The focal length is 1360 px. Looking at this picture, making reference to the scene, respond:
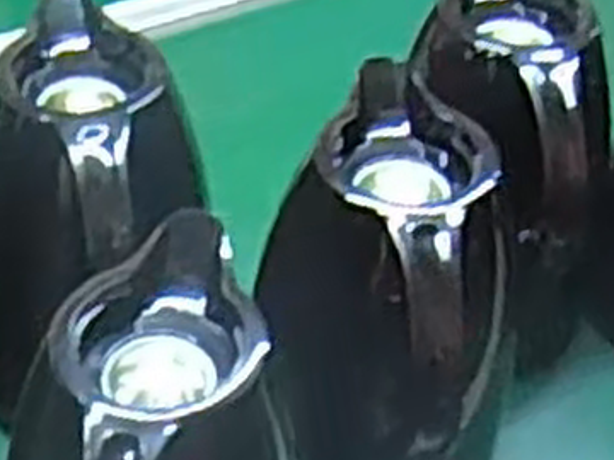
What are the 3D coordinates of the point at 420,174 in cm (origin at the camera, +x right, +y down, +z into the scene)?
(5.0, -2.5, 60.8)

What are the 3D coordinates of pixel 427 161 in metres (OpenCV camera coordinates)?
(0.054, -0.031, 0.620)

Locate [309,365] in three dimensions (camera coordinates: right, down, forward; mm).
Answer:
(1, 61, 629)

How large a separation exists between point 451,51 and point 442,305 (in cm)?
18.5

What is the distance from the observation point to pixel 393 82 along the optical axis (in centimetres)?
62.3

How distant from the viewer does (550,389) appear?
2.616 feet

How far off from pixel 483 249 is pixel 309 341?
9.1cm

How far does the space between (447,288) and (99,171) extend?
153mm

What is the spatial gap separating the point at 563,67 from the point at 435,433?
191 mm

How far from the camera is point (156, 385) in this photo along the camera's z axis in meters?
0.511

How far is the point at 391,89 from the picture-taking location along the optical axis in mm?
623

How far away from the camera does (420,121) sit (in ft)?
2.011

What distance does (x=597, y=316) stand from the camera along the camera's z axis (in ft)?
2.604

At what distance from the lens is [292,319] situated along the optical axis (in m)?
0.625

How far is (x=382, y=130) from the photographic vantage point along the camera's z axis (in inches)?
24.44

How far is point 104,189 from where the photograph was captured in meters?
0.569
